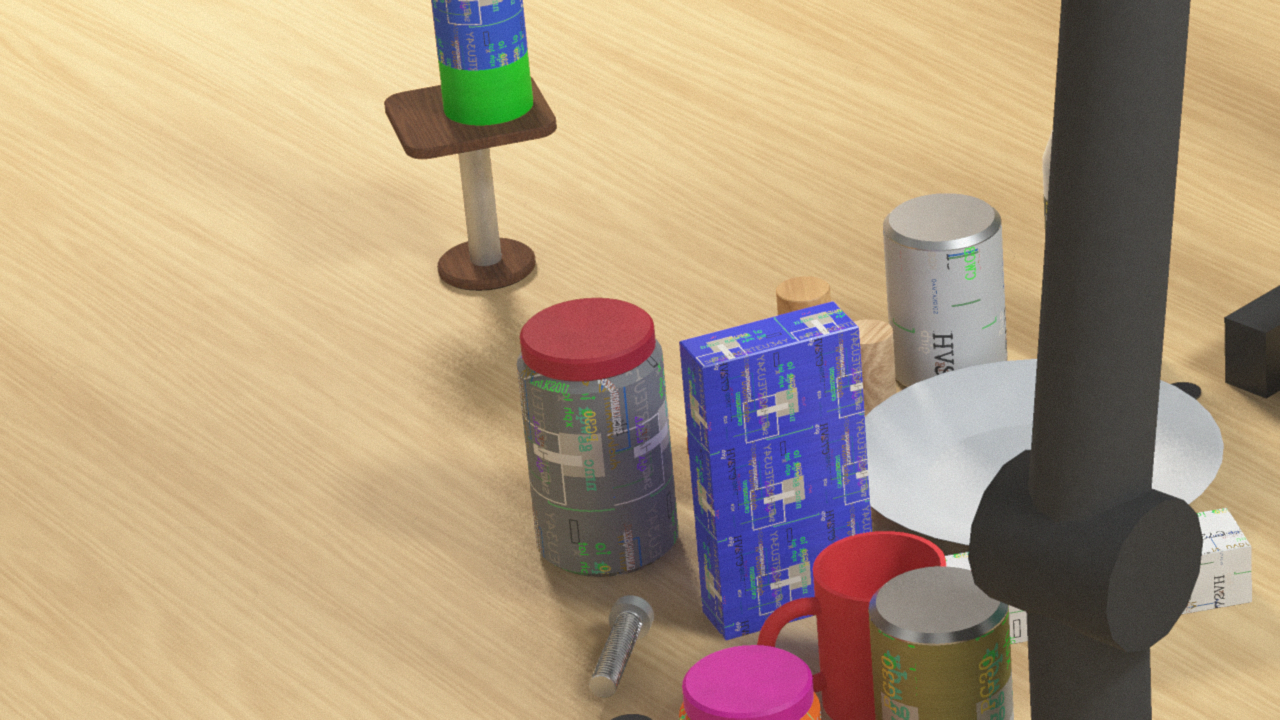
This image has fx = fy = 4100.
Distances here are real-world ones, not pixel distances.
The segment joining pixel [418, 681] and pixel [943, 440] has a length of 0.4 m.
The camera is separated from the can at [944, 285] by 2.5 m.
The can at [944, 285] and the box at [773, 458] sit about 0.3 m from each other.
